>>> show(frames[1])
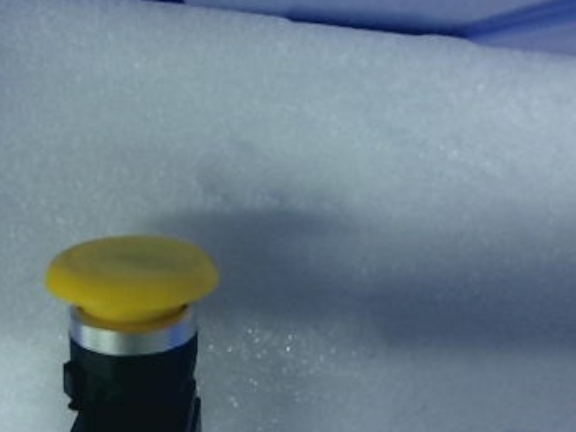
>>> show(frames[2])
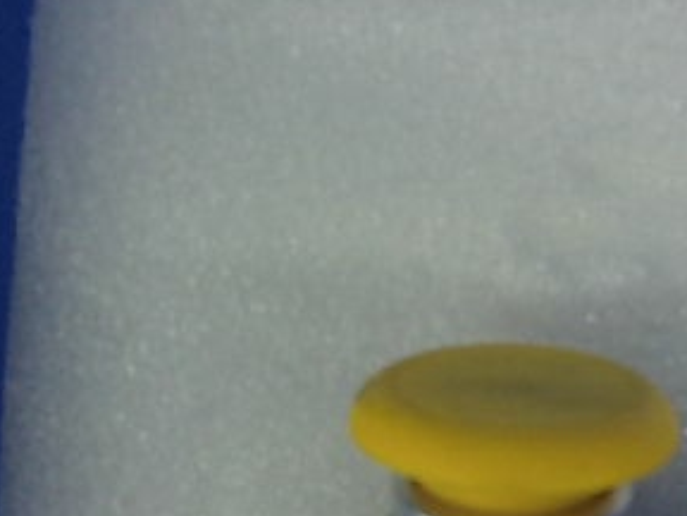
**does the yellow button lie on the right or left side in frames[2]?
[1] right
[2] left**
1

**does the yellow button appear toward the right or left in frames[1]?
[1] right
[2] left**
2

